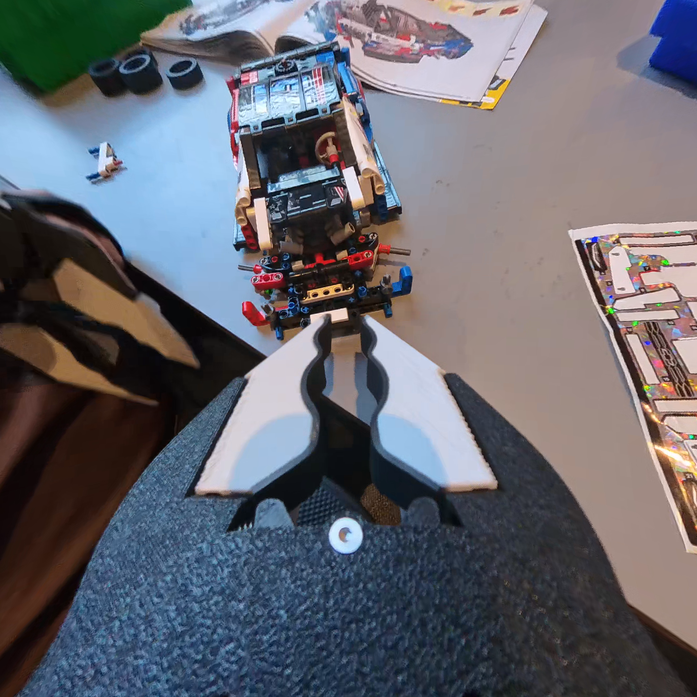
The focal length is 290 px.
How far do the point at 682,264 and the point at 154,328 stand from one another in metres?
0.36

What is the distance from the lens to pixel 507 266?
215 millimetres

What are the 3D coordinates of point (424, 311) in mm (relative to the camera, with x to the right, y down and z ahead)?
(55, -26, 209)

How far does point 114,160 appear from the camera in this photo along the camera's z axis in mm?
323

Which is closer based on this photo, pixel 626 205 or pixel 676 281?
pixel 676 281

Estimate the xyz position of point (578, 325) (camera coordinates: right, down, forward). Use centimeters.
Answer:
(15.0, -1.5, 19.1)

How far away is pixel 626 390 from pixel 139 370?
366 millimetres

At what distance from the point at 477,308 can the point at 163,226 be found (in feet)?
0.95

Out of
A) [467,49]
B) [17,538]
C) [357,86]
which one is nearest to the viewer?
[17,538]

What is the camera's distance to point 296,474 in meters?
0.07

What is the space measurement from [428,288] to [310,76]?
180 mm

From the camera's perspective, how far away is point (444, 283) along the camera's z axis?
0.22 metres

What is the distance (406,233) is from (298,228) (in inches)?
3.66

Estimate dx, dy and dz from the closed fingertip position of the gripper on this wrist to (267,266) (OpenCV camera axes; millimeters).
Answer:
(-58, -45, 58)

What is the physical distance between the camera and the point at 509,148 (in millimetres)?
261

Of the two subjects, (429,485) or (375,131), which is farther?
(375,131)

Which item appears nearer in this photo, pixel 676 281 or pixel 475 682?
pixel 475 682

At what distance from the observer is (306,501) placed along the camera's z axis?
0.559ft

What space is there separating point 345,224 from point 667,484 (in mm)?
234

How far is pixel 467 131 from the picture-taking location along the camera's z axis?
0.908 feet

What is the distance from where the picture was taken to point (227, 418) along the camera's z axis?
0.08m

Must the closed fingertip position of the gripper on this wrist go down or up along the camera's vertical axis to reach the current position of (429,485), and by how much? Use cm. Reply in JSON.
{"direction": "down", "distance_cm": 4.4}

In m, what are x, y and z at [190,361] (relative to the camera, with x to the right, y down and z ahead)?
(-0.122, 0.010, 0.226)

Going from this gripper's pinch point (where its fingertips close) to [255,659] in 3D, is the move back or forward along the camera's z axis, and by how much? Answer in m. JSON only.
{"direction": "back", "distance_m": 0.114}

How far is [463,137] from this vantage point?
275 mm

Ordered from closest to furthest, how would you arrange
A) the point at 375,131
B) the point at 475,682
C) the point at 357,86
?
the point at 475,682 < the point at 357,86 < the point at 375,131

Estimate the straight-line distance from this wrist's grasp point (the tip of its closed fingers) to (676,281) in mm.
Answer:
221
